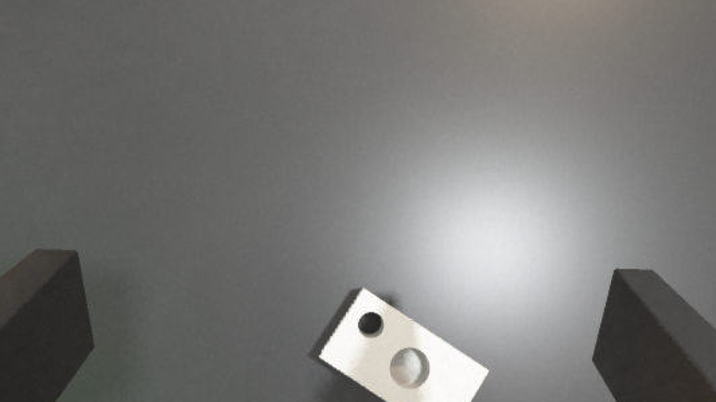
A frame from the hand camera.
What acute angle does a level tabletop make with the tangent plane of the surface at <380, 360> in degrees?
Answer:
about 0 degrees
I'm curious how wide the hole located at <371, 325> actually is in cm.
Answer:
about 1.1 centimeters
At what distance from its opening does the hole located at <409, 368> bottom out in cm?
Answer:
about 1.0 centimeters
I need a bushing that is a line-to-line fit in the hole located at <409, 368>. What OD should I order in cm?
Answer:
about 1.6 centimeters
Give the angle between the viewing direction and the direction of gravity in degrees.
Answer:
about 8 degrees
